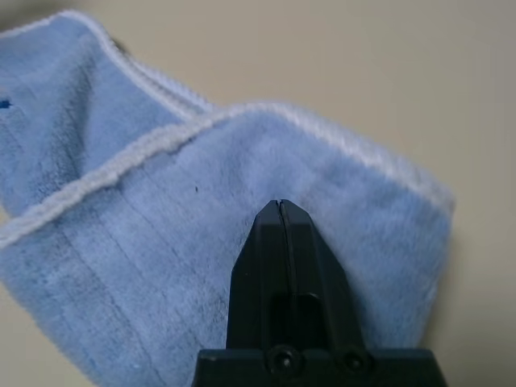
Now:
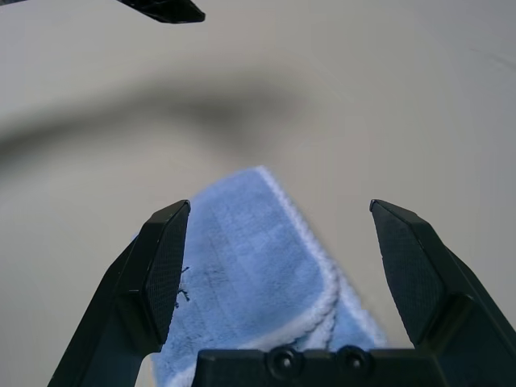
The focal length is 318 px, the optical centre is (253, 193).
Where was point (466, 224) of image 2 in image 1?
[480, 42]
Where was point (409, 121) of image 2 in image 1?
out of view
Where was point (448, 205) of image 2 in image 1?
[448, 28]
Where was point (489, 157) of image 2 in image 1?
out of view
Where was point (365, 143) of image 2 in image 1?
out of view
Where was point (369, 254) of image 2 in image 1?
[366, 116]
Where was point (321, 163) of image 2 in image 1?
[264, 30]
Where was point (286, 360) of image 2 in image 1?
on the gripper
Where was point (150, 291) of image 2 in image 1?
on the gripper
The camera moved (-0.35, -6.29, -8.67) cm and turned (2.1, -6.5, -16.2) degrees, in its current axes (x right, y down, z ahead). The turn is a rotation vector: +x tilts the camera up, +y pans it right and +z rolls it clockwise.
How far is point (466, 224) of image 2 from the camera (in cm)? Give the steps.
Match in image 1: (480, 42)
Lens distortion: small
Corrected for the turn = (480, 42) rotated by (-2.1, 6.5, 16.2) degrees = (572, 122)
Disparity in x = 572 - 466 = 106 px
Pixels from centre = 572 - 253 = 319 px
Depth = (focal length · move right - pixels from centre · move ahead) / disparity = (318 · (-0.35) - 319 · (-8.67)) / 106 = (-111.3 - (-2765.73)) / 106 = 2654.43 / 106 = 25.0 cm
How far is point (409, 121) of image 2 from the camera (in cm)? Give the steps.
Match in image 1: out of view, so can't triangulate
Depth ≈ 30.4 cm
